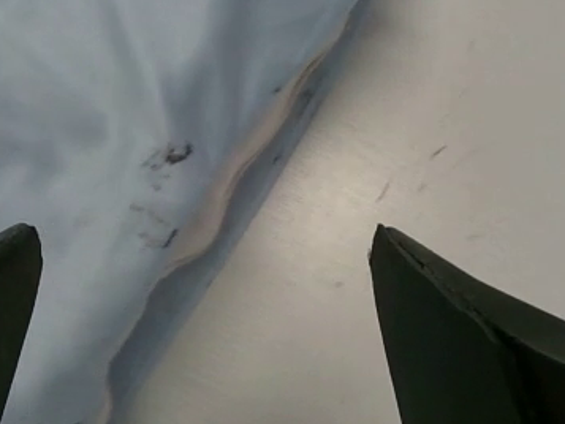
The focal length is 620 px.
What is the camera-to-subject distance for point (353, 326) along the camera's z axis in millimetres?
412

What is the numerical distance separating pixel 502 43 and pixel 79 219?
12.21 inches

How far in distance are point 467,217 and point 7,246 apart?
0.344m

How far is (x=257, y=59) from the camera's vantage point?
29.9cm

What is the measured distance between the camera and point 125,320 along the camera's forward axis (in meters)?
0.304

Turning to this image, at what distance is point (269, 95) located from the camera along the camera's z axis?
12.18 inches

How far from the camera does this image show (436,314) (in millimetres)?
108

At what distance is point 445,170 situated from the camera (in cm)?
42.2

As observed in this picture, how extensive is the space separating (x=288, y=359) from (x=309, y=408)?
33 mm

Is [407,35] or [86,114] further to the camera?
[407,35]

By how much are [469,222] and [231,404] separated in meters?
0.195

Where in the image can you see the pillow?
[255,154]

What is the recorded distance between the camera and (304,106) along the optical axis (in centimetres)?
42.9

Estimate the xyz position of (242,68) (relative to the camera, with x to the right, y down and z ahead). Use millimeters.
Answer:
(-19, -69, 296)

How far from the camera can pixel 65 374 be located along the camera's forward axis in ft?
0.995

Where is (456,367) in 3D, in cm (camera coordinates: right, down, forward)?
(2.7, 2.4, 10.0)

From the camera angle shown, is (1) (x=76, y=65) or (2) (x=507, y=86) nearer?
(1) (x=76, y=65)

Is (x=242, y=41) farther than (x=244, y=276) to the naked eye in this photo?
No
